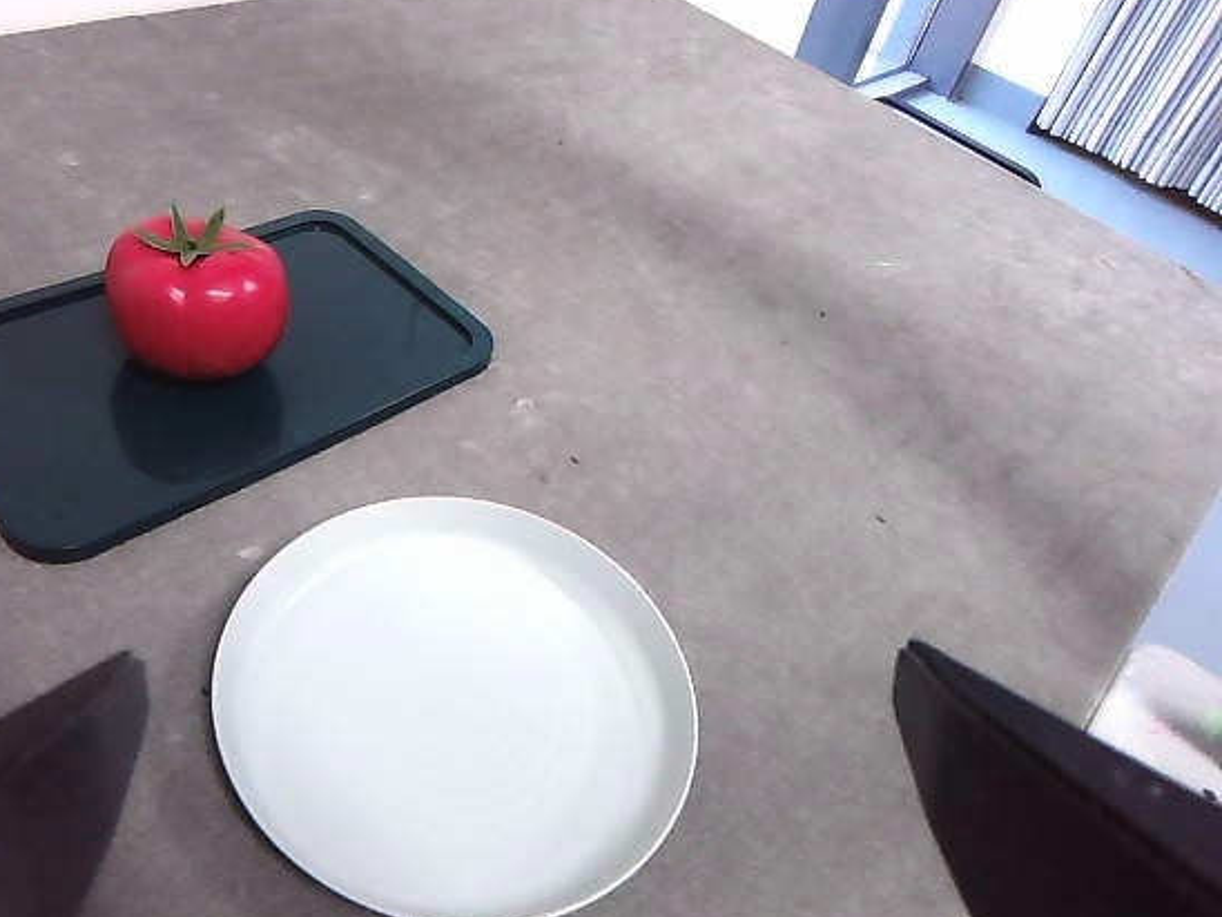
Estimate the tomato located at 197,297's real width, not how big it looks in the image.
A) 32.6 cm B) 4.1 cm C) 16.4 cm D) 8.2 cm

D)

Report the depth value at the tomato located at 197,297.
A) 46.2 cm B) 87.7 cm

A)

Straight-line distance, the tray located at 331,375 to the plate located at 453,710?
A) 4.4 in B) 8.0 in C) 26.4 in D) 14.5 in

B)

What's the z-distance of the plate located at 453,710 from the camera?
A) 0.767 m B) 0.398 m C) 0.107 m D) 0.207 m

B)

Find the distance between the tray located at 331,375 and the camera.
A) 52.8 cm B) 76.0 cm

A)

